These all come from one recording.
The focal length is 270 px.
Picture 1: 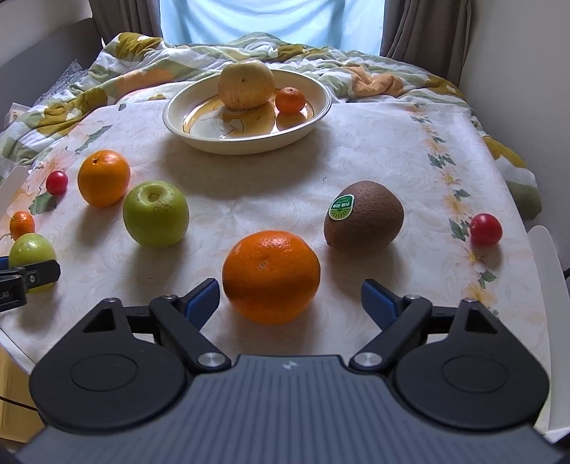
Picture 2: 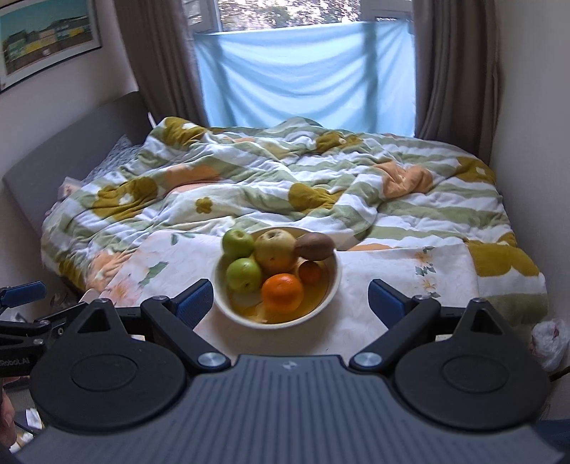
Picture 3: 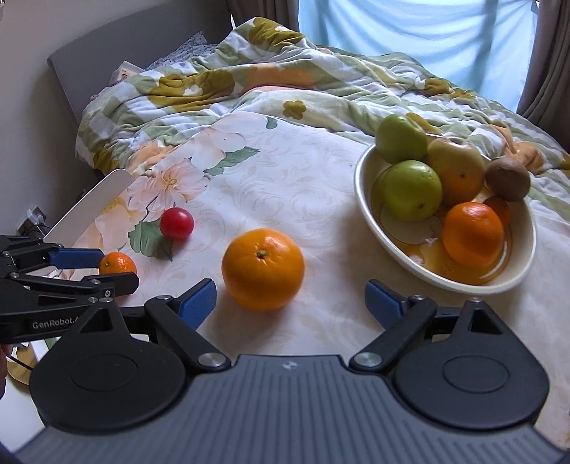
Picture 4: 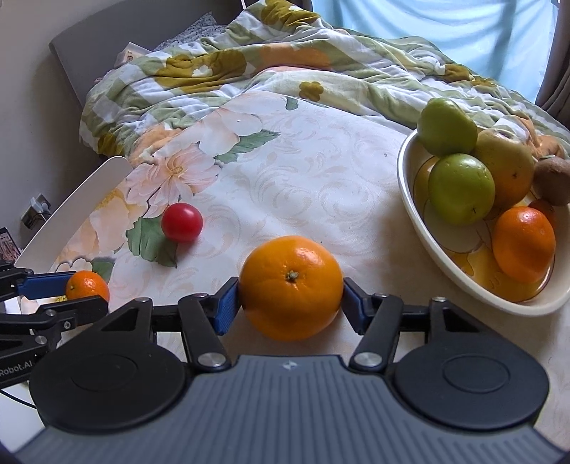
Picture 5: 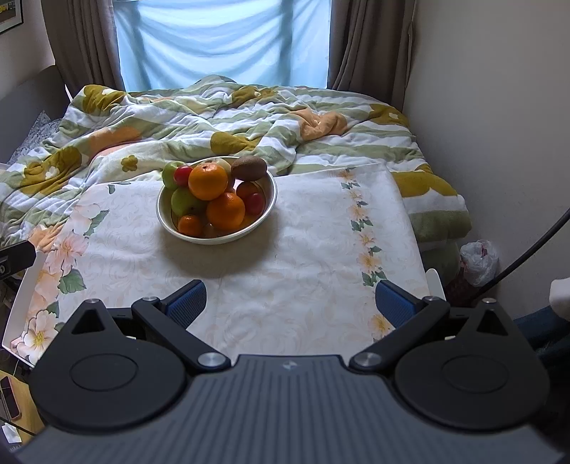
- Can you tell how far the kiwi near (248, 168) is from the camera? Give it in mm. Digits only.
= 393
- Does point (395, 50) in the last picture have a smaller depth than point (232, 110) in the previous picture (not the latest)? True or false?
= False.
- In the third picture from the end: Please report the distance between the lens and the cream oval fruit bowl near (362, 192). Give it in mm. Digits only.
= 209
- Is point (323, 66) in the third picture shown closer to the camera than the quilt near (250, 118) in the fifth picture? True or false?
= True.
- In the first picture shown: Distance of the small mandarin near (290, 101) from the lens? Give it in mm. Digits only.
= 277
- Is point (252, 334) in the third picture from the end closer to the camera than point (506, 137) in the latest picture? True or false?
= True.
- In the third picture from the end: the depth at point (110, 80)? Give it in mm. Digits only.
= 782
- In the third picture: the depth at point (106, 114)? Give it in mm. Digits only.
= 689
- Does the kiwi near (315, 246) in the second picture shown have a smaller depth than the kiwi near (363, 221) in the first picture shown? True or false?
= False.
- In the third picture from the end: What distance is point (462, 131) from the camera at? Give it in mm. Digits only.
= 608
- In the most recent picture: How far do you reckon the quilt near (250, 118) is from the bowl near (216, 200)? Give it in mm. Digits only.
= 734
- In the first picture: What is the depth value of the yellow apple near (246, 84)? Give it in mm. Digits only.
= 266
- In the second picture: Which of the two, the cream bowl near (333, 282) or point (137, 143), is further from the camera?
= point (137, 143)
